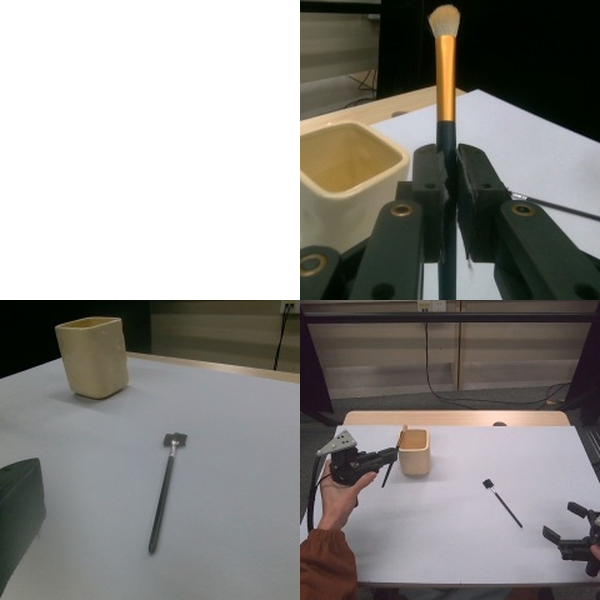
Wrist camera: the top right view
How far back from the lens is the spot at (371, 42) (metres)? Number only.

1.773

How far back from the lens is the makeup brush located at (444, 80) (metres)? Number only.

0.092

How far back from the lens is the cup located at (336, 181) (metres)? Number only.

0.253

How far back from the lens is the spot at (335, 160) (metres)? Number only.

0.242

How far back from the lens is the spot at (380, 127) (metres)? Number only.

0.453

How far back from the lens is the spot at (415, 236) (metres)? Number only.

0.059

